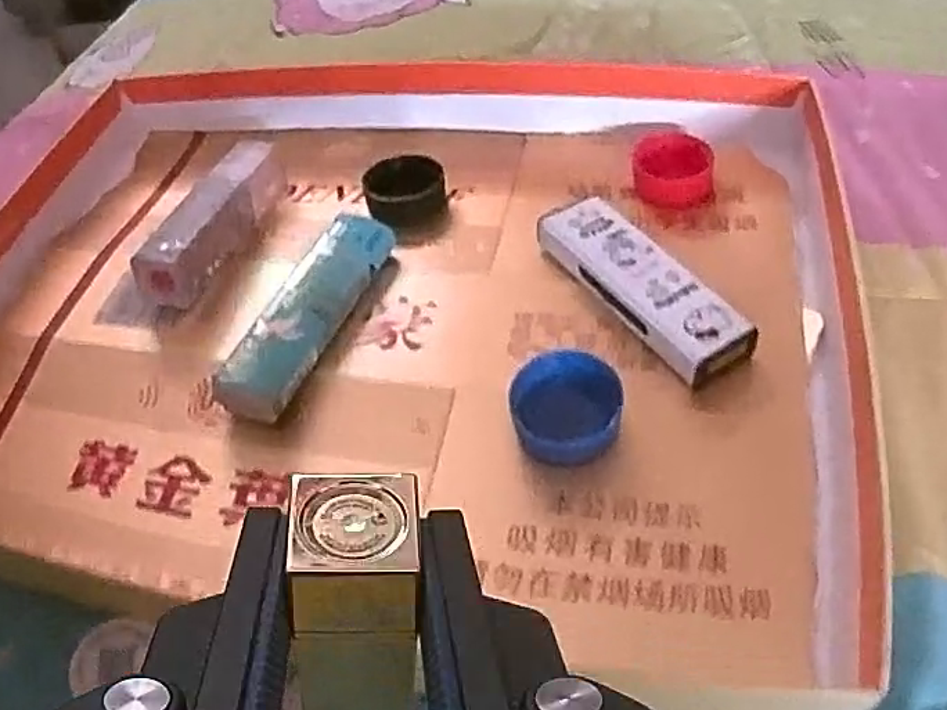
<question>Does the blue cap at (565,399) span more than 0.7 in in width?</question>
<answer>Yes.</answer>
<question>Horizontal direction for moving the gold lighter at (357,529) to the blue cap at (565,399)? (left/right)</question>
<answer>Right.</answer>
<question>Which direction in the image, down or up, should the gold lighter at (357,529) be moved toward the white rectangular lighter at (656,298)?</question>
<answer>Up.</answer>
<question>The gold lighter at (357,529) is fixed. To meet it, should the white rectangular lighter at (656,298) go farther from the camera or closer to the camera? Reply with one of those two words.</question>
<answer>Closer.</answer>
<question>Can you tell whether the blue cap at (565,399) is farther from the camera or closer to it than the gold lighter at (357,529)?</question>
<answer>Farther.</answer>
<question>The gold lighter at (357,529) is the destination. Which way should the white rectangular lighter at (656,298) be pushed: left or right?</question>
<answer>Left.</answer>
